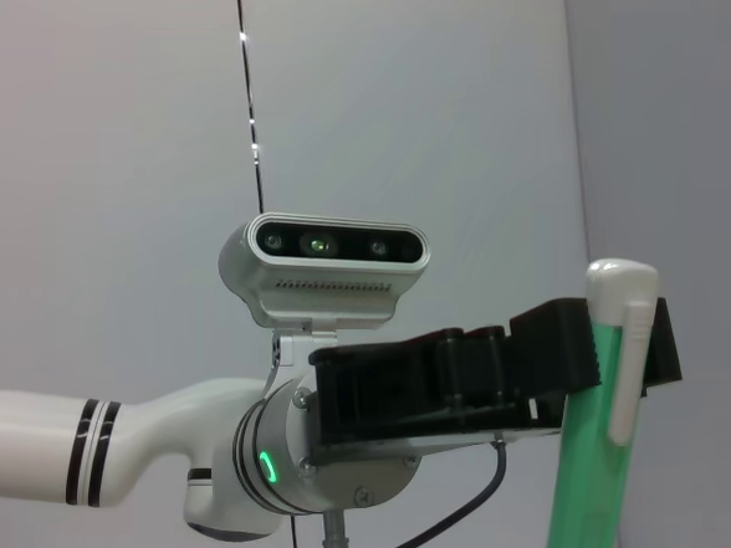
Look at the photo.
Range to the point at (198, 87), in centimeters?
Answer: 75.5 centimeters
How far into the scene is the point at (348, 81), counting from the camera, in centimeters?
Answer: 79.4 centimeters
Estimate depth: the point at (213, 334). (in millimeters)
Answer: 771 millimeters
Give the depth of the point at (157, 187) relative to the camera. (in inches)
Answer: 29.7 inches
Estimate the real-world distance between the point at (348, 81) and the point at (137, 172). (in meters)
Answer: 0.235 meters
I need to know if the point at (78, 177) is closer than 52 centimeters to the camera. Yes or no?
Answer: No
